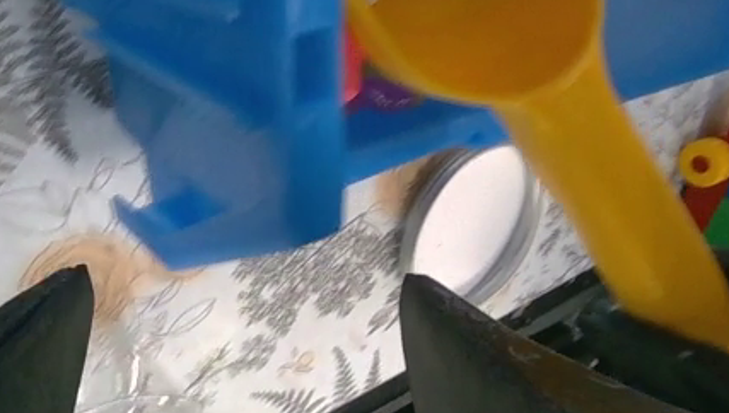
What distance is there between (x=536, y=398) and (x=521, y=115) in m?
0.111

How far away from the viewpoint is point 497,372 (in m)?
0.095

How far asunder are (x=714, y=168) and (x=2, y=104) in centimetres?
39.6

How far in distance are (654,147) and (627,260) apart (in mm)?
262

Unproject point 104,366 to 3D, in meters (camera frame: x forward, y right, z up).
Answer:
(0.247, -0.091, -0.056)

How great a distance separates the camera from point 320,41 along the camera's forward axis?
0.128 metres

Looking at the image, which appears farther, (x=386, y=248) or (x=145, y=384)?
(x=386, y=248)

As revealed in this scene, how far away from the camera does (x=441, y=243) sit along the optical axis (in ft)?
1.122

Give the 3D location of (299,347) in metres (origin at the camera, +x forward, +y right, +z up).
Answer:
(0.310, -0.028, -0.059)

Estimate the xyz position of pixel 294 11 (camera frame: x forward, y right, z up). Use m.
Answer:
(0.122, -0.012, 0.033)

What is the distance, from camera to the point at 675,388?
20.0cm

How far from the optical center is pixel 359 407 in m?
0.362

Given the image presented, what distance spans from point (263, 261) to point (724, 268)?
0.488 ft

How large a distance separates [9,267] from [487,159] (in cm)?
21.1

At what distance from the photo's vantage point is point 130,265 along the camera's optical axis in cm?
23.8

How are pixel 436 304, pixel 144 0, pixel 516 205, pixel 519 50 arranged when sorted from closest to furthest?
pixel 436 304
pixel 144 0
pixel 519 50
pixel 516 205

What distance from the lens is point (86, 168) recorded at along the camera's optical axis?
21.4 cm

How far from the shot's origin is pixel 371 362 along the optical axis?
0.348 meters

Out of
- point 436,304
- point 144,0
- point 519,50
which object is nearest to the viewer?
point 436,304

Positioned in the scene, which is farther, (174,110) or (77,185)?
(77,185)

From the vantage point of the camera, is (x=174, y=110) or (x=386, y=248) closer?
(x=174, y=110)

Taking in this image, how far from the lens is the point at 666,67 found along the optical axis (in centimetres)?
22.1

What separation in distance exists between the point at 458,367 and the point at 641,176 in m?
0.107
